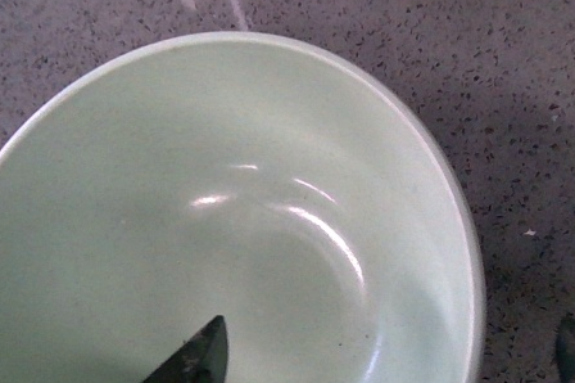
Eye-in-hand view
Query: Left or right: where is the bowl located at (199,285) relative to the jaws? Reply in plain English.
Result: The side of the gripper that the bowl located at (199,285) is on is the left.
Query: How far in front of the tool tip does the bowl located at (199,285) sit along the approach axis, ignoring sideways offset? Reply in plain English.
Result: To be level with the bowl located at (199,285), the gripper must still advance 0.06 metres.
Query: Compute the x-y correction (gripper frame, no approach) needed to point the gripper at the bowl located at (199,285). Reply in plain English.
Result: To line the gripper up with the bowl located at (199,285) in its own frame, it should move 0.06 metres to the left and 0.04 metres down.
